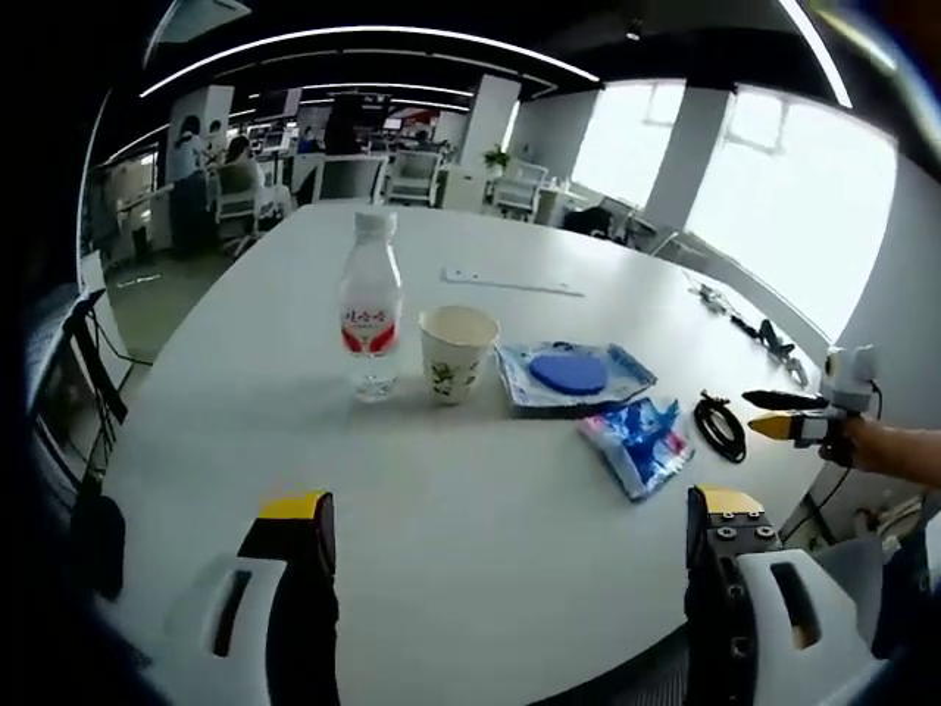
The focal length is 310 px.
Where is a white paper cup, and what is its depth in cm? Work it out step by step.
Position in the image: (456, 374)
Endpoints: (459, 306), (459, 402)
Apparent size = 402 − 306 = 96 px
Real size ≈ 9.4 cm
Depth = focal length × real size / apparent size = 310 × 9.4 / 96 = 30.4 cm
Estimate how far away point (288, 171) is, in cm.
324.8
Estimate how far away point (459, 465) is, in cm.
25.8
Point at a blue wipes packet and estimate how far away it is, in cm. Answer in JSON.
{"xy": [641, 437], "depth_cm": 29.0}
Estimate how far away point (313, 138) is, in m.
3.300
